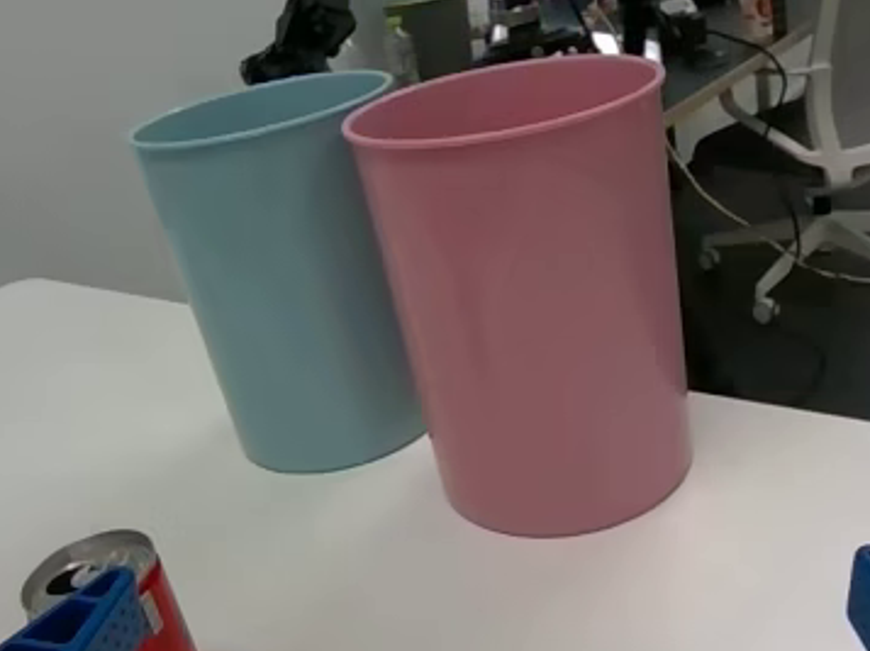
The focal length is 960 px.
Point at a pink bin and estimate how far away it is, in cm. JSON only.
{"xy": [530, 254], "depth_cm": 43.6}
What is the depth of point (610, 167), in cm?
43.1
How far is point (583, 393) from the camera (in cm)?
47.0
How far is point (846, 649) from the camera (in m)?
0.41
